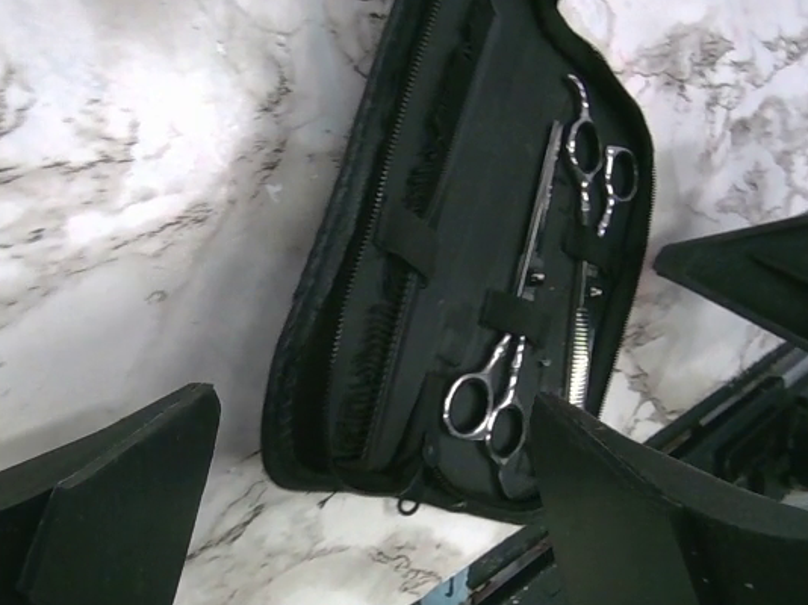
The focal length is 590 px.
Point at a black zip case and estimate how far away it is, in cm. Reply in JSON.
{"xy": [421, 294], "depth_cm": 21.5}
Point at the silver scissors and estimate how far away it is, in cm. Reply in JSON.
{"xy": [484, 378], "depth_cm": 24.7}
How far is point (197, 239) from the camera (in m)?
0.184
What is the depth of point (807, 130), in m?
0.430
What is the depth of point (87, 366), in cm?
16.9
